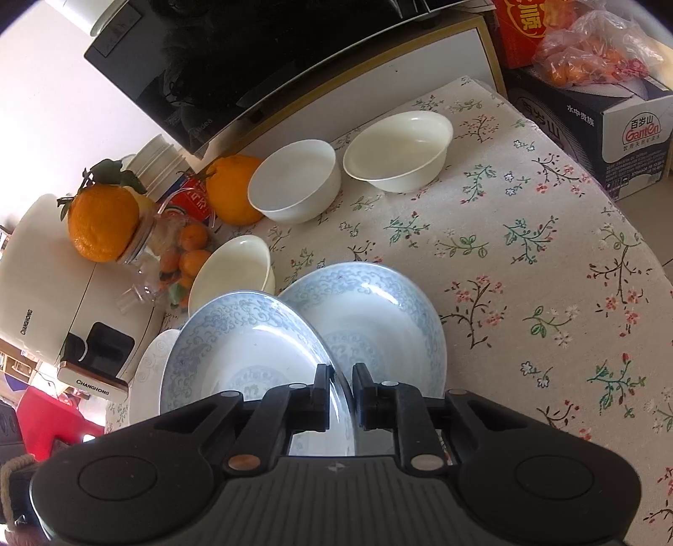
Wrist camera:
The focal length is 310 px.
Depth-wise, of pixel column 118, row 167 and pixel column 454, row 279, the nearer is pixel column 454, row 279.
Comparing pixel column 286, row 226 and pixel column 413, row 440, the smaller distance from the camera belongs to pixel column 413, row 440.
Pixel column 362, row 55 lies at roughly 34.6 cm from the camera.
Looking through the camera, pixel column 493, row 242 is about 22.3 cm away.
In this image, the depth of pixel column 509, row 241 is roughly 21.6 cm.
